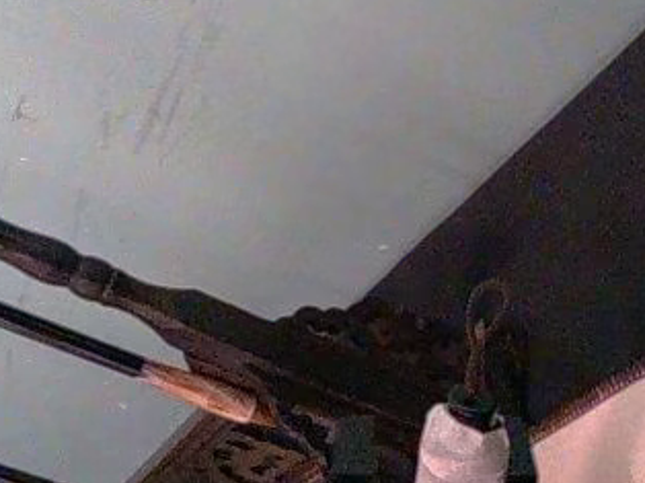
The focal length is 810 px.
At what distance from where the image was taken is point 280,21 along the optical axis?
360mm

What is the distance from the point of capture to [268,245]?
48.4 cm

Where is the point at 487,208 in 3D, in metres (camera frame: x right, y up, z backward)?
(0.082, 0.016, -0.393)

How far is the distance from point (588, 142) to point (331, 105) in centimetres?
12.7

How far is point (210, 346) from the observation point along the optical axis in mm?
254

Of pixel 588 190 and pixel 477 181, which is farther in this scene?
pixel 477 181

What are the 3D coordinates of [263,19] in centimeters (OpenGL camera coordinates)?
(-2.6, 10.0, -36.1)

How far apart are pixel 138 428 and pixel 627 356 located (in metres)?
0.51

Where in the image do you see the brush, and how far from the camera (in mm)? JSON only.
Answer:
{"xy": [459, 465], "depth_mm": 129}

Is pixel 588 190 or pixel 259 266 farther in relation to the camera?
pixel 259 266

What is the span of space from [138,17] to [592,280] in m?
0.23

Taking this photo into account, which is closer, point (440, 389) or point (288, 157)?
point (440, 389)

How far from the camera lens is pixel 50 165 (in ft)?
1.49

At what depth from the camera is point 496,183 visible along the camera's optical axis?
396 mm

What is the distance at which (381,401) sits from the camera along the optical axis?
27.0 cm

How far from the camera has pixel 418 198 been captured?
434mm

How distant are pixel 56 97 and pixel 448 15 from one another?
0.661 ft

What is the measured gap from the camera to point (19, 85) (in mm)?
410
